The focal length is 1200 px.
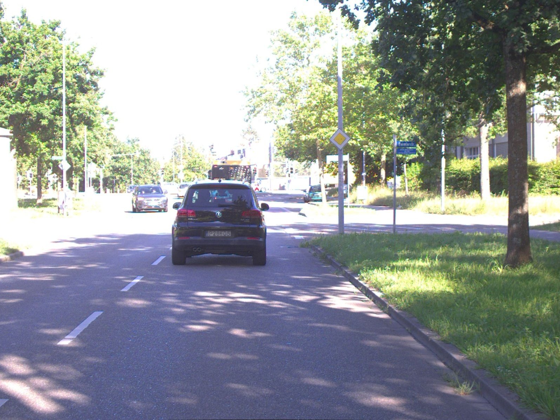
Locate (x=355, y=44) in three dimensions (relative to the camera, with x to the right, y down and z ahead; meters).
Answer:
(3.83, -8.36, 61.11)

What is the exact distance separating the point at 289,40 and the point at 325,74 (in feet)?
8.54

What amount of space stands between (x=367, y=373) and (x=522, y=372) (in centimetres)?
157

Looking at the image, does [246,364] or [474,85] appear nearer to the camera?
[246,364]

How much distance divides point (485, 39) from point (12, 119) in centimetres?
4447

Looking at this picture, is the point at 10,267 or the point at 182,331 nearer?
the point at 182,331

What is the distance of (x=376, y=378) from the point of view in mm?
9826

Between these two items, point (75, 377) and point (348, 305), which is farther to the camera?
point (348, 305)

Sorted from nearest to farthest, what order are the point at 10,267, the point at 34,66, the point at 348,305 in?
the point at 348,305
the point at 10,267
the point at 34,66

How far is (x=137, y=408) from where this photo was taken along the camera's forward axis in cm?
839

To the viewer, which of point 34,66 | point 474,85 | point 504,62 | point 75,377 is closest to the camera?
point 75,377

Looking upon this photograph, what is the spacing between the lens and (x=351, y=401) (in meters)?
8.69

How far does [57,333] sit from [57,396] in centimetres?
380

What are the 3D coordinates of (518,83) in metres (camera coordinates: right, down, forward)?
(3.66, -1.92, 18.48)

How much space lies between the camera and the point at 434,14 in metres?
18.0

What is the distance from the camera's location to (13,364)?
10.4m

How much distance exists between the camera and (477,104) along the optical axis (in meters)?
18.6

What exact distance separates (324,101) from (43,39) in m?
14.7

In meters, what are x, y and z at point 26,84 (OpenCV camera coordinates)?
(-13.02, -6.39, 61.40)

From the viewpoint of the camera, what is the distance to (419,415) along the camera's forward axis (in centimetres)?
824

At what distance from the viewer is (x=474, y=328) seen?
11.6 metres

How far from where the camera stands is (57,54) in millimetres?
59326

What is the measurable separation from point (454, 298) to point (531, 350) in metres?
4.16
